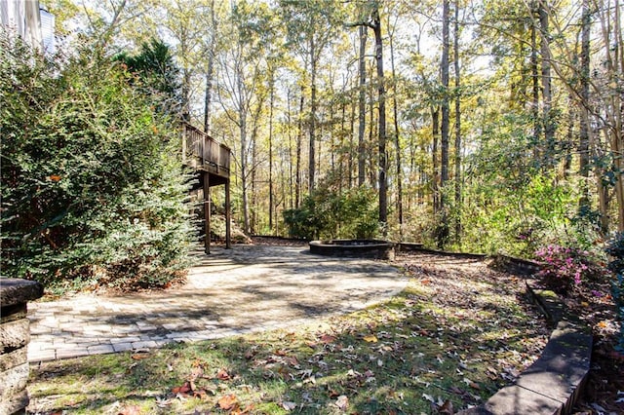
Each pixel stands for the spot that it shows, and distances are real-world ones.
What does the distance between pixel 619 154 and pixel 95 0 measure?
20.0 m

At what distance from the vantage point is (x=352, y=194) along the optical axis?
12891 mm

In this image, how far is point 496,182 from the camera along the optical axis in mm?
6895

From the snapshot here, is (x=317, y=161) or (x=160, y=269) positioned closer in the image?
(x=160, y=269)

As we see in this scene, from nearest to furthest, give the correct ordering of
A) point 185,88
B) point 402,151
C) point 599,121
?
point 599,121 < point 185,88 < point 402,151

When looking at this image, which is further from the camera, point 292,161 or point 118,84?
point 292,161

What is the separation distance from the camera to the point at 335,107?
13.3 metres

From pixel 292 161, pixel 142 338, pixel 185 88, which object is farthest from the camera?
pixel 292 161

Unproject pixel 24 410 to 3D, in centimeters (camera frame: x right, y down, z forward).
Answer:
(-134, 95, 144)

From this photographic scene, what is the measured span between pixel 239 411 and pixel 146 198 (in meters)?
3.88

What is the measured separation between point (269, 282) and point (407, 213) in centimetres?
1199

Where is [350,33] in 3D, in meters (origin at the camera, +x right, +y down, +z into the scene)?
(2.12, -9.58, 17.02)

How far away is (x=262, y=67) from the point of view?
1753 centimetres

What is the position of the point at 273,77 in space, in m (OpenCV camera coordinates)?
(-2.20, -7.44, 17.66)

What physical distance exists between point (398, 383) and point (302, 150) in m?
23.2

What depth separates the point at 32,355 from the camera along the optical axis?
2359mm

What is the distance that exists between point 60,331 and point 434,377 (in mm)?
3373

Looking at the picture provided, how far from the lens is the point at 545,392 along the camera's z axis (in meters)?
2.12

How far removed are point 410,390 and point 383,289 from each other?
2897 mm

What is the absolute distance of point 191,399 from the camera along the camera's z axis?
204 cm

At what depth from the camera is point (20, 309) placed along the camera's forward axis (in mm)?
1444

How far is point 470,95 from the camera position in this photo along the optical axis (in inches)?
259
